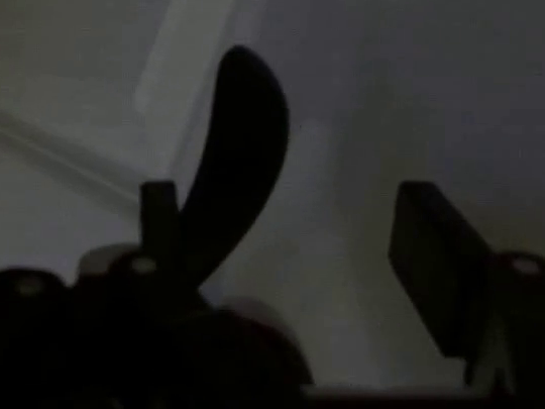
Query: what depth is the curved lever @ x=239, y=139 at
No need to be exact. Answer in a sentence.
Result: Its depth is about 19 cm.
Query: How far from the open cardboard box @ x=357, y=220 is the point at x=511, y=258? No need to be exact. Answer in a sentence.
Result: I'd need a view that shows the open cardboard box, and this one doesn't.
Query: distance from camera to the point at x=30, y=76? No need to be exact. Tell me briefly.
Result: 40 cm from the camera.
Query: Say the depth of the point at x=19, y=210. No need to be exact. Answer in a sentence.
Result: It's about 36 cm away.
